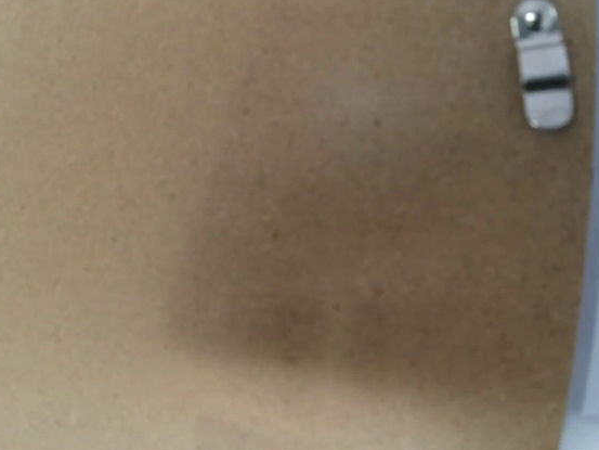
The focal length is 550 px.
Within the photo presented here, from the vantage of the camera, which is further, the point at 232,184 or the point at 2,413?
the point at 2,413

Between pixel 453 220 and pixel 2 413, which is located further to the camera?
pixel 2 413

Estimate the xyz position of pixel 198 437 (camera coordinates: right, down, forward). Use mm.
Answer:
(-27, 56, 141)

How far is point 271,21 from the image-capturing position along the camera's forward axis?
0.12 meters

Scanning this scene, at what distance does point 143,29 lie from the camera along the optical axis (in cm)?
13.1

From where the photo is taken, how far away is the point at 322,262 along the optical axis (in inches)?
4.84

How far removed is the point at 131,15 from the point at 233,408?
0.337 feet

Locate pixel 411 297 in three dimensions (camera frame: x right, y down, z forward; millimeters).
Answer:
(24, 16, 117)

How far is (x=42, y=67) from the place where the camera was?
0.474 feet

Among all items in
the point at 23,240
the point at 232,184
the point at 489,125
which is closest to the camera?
the point at 489,125

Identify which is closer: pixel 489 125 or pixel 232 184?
pixel 489 125

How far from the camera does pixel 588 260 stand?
106mm

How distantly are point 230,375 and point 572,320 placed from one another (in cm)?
8.1

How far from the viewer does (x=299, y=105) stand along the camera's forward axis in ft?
0.39

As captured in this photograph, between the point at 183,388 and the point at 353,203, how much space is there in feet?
0.22

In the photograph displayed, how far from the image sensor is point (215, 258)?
0.13 metres

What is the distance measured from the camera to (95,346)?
150 millimetres

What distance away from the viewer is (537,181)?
106 millimetres

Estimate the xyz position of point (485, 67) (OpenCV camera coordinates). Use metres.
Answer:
(0.038, -0.032, 0.106)

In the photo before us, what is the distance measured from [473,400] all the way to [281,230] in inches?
2.26

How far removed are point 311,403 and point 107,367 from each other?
0.06 meters

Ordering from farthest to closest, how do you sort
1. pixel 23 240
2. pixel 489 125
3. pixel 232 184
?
pixel 23 240
pixel 232 184
pixel 489 125

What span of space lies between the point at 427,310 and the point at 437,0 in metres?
0.07
